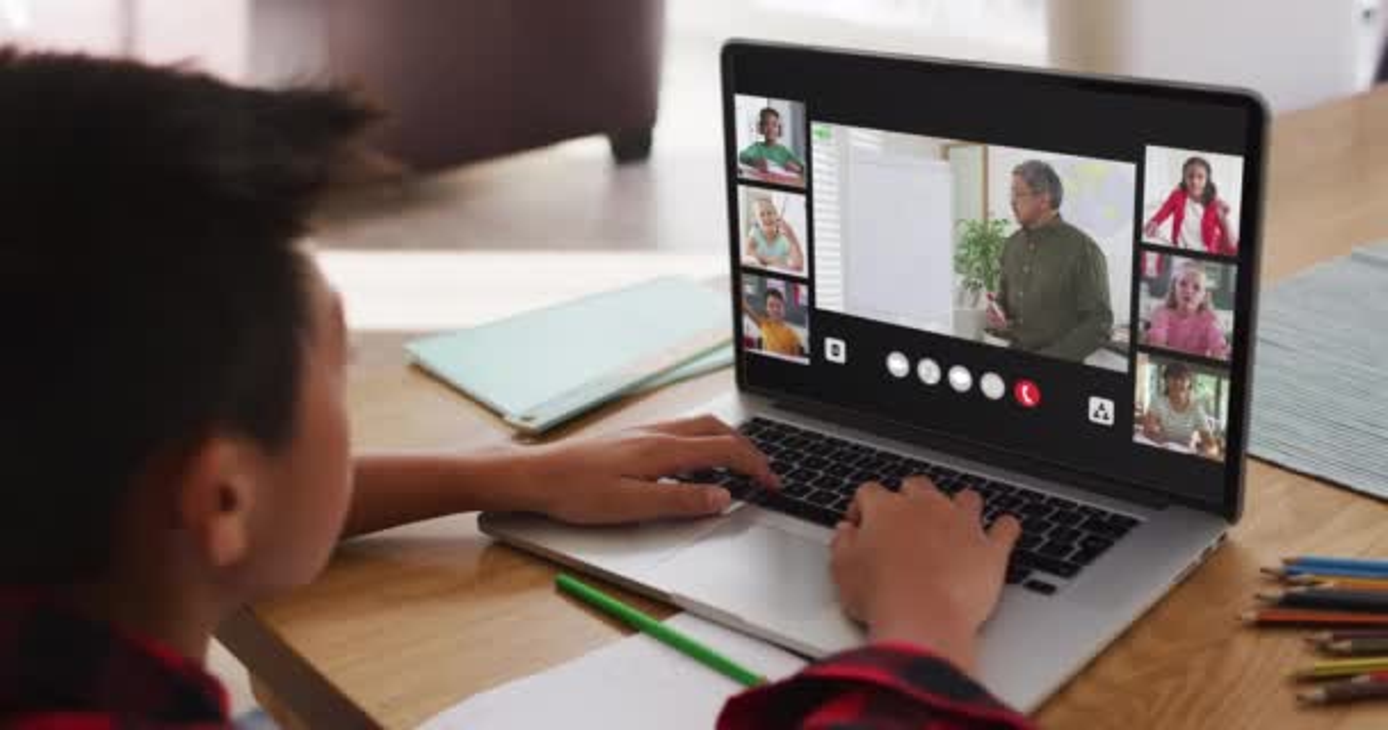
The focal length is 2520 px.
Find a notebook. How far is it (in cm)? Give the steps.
Pixel: (583, 350)
Edge pixels: (418, 366), (727, 322)
Span in pixels = sqrt((727 - 418)**2 + (366 - 322)**2) = 312 px
True span ~ 20.6 cm
Depth = focal length * true span / span in pixels = 2520 * 20.6 / 312 = 166.4 cm
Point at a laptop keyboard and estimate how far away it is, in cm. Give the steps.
Pixel: (854, 464)
Edge pixels: (676, 477), (1115, 541)
Span in pixels = sqrt((1115 - 676)**2 + (541 - 477)**2) = 444 px
True span ~ 24.7 cm
Depth = focal length * true span / span in pixels = 2520 * 24.7 / 444 = 140.2 cm
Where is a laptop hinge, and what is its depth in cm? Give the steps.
Pixel: (980, 455)
Edge pixels: (770, 400), (1208, 509)
Span in pixels = sqrt((1208 - 770)**2 + (509 - 400)**2) = 451 px
True span ~ 26.6 cm
Depth = focal length * true span / span in pixels = 2520 * 26.6 / 451 = 148.6 cm
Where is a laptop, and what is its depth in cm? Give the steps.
Pixel: (969, 343)
Edge pixels: (674, 603), (1256, 96)
Span in pixels = sqrt((1256 - 674)**2 + (603 - 96)**2) = 772 px
True span ~ 43.0 cm
Depth = focal length * true span / span in pixels = 2520 * 43.0 / 772 = 140.4 cm
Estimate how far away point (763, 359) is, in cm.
156.6
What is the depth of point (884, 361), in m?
1.501
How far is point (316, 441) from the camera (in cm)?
118.0
